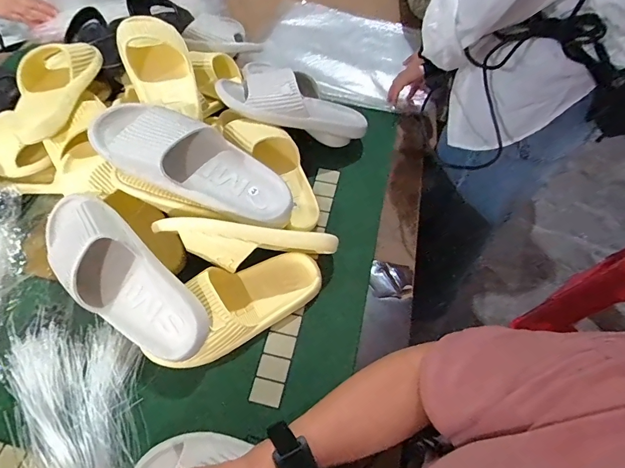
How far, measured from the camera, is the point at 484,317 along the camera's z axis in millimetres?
1279

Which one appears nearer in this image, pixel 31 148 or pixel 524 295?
pixel 31 148

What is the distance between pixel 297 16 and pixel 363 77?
27.1cm

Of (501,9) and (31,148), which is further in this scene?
(31,148)

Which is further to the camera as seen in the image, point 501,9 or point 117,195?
point 117,195

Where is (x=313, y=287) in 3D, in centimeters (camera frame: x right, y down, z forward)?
(0.2, 7.6, 53.3)

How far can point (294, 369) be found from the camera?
1.630 feet

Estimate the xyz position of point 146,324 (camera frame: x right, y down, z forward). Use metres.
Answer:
(-0.207, 0.113, 0.469)

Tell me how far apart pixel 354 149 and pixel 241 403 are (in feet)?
1.541

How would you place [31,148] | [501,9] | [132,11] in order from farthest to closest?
[132,11]
[31,148]
[501,9]

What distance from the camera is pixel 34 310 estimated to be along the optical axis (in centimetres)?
53.2

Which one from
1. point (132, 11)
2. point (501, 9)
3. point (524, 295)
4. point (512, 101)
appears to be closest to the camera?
point (501, 9)

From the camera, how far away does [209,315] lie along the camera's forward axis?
47.5cm

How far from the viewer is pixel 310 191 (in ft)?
2.018

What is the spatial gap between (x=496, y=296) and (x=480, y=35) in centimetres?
105.4

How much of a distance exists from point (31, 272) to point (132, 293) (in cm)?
20.9

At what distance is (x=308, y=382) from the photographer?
48.8 cm

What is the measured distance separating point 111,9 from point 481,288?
1354 millimetres

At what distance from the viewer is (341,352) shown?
0.511 m

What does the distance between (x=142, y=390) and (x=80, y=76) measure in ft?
1.604

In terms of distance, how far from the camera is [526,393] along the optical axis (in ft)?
0.915

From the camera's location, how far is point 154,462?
0.420 m

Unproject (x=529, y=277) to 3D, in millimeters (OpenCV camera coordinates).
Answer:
(783, 158, 1357)
